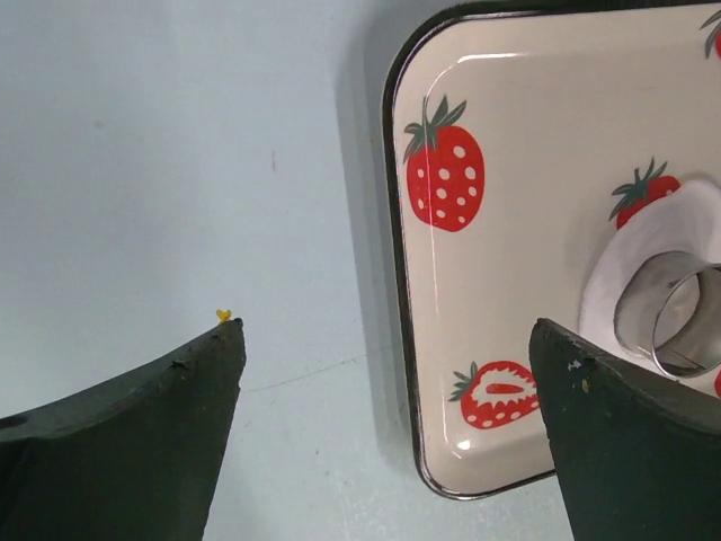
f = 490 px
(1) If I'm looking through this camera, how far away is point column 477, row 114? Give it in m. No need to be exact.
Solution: 0.23
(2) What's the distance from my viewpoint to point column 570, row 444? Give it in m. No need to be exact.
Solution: 0.11
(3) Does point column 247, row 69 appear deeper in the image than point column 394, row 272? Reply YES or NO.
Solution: NO
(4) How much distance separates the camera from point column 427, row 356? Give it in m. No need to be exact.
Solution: 0.26
